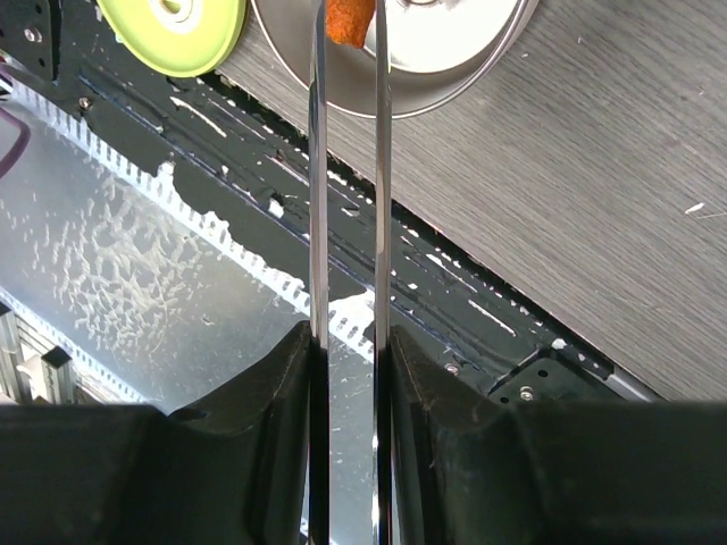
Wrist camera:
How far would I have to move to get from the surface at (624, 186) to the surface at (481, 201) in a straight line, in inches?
Looks like 2.9 in.
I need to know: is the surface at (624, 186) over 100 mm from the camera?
yes
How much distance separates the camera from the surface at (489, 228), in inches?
10.5 in.
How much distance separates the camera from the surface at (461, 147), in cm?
About 24.7 cm.
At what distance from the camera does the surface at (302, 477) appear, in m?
Close to 0.105 m.
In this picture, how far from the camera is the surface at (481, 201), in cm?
The surface at (481, 201) sits about 25.9 cm away.
